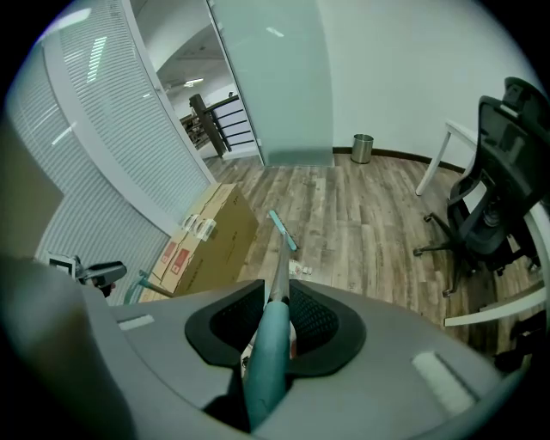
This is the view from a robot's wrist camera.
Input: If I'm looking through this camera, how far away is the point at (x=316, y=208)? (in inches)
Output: 42.9 in.
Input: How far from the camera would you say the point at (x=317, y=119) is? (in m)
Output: Depth: 1.081 m.
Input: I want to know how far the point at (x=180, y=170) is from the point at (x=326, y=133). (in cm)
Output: Straight line: 134.7 cm.
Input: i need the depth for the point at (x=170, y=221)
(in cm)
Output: Depth: 61.7 cm.
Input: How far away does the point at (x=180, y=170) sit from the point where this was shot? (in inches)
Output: About 26.4 in from the camera.
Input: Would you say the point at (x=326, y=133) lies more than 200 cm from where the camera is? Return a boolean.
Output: false
